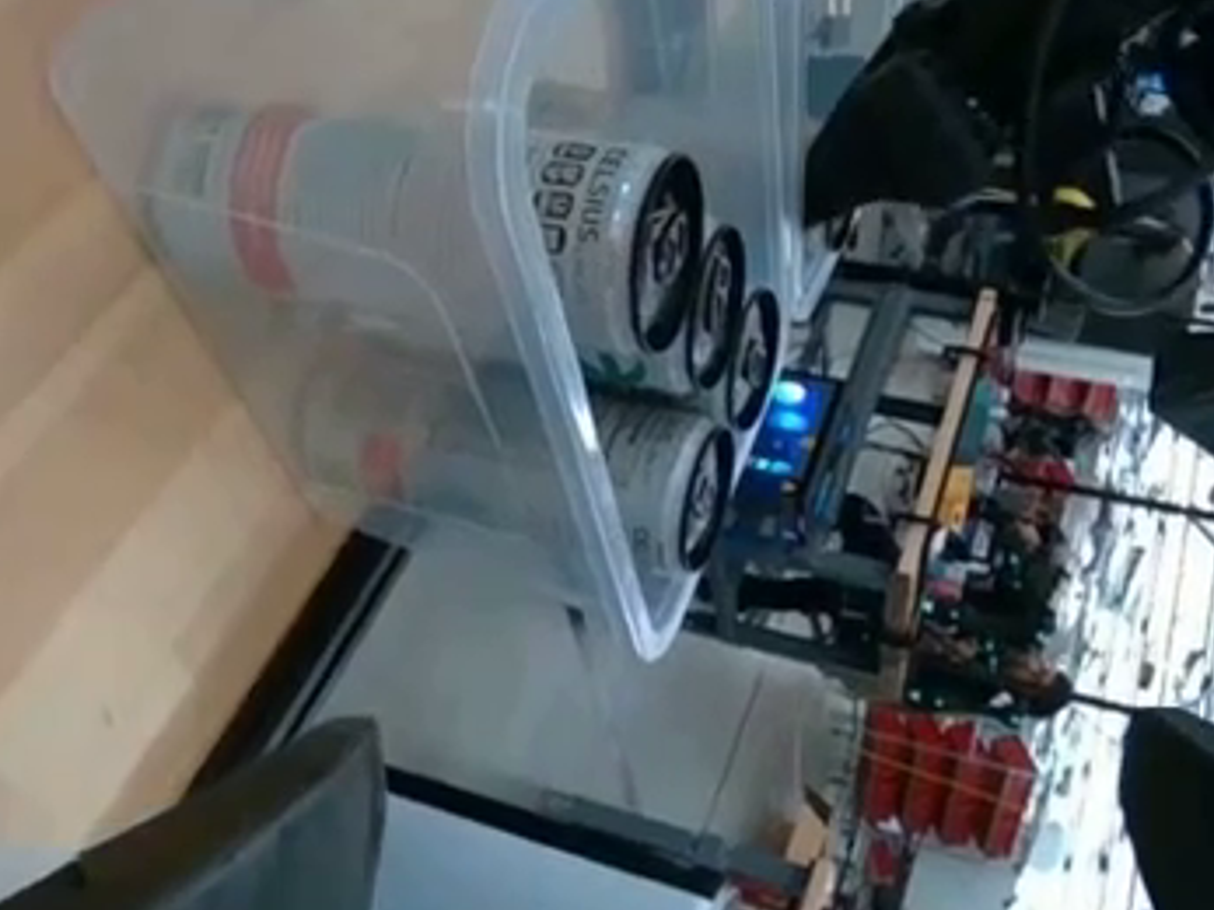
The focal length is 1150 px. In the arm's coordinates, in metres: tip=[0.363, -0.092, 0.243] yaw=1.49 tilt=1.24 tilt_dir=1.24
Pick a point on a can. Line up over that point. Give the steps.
Can: pixel (666, 446)
Spot straight below the gripper: left of the picture
Gap right in the picture ≈ 0.244 m
Gap up in the picture ≈ -0.100 m
Picture right, in the arm's axes = (cos(yaw), sin(yaw)) = (cos(1.49), sin(1.49)) = (0.081, 0.997)
Picture up, in the arm's axes = (-sin(yaw), cos(yaw)) = (-0.997, 0.081)
Move = gap right × picture right + gap up × picture up = 0.244 × (0.081, 0.997) + (-0.100) × (-0.997, 0.081) = (0.119, 0.235) m
Goal = tip + move = (0.363, -0.092) + (0.119, 0.235) = (0.482, 0.143) m
Length of the move = √(0.119² + 0.235²) = 0.263 m
Lined up already (within 0.02 m)? 0.263 ≥ 0.02, so no
